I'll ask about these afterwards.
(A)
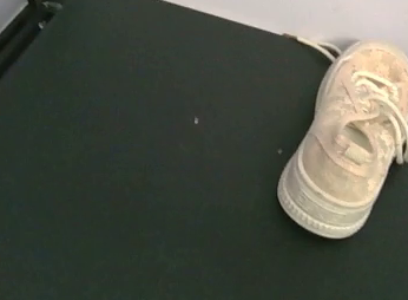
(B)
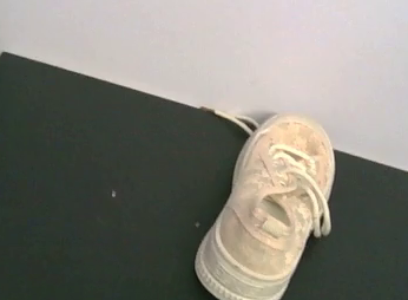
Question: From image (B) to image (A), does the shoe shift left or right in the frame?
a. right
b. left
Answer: a

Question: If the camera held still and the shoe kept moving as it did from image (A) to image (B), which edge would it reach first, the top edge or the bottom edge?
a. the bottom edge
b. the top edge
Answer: a

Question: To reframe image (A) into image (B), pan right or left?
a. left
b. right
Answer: b

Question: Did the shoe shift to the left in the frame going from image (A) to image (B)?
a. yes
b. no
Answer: a

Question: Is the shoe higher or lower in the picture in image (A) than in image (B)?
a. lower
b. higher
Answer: b

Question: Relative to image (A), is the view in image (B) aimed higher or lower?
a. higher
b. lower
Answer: a

